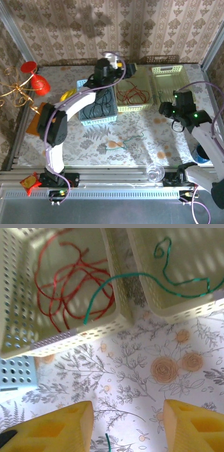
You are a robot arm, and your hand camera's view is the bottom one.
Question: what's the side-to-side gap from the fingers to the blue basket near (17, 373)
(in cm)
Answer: 18.3 centimeters to the left

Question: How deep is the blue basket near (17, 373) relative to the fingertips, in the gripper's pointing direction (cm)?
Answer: 18.4 centimeters

